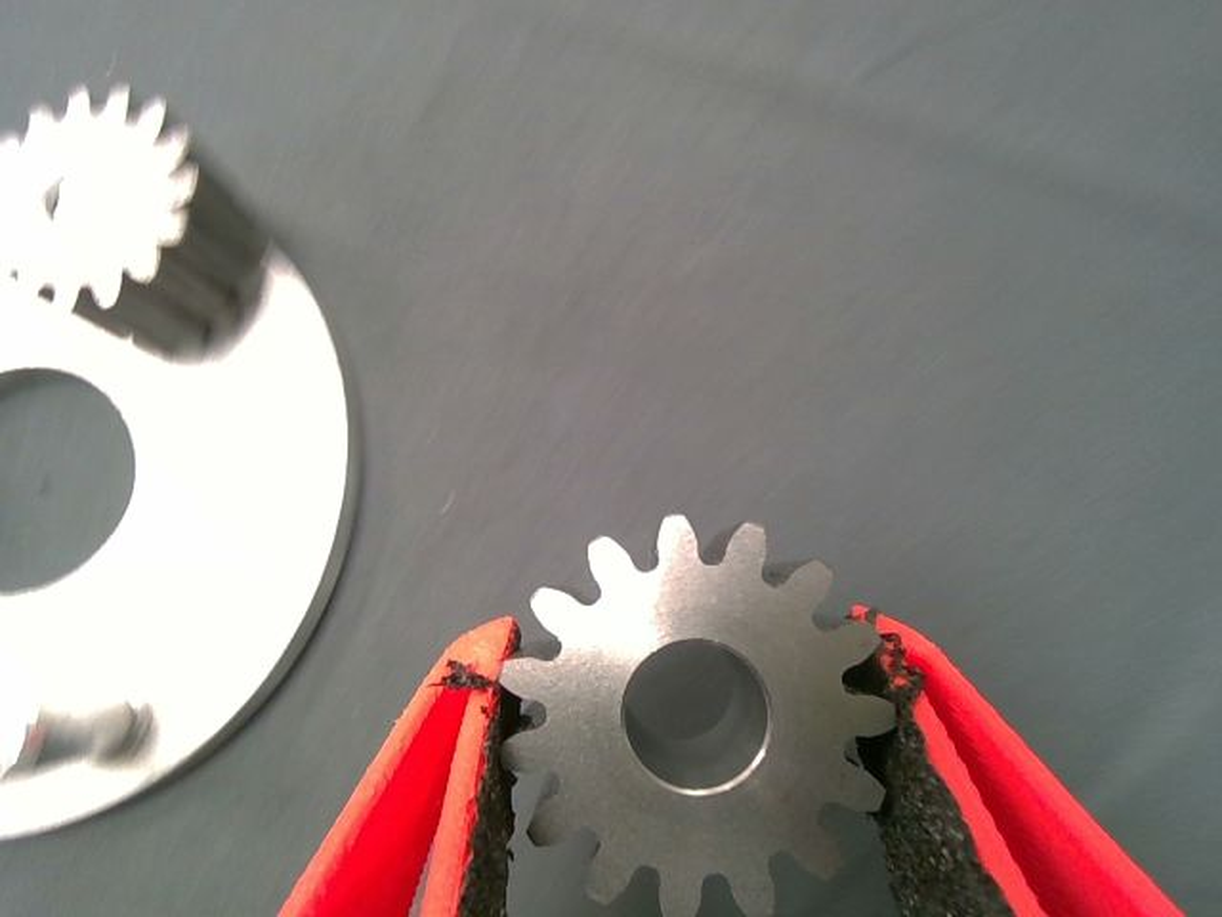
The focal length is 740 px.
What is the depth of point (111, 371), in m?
0.154
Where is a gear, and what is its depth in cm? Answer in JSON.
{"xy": [697, 803], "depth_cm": 7.3}
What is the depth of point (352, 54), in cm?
17.8
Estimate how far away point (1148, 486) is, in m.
0.152
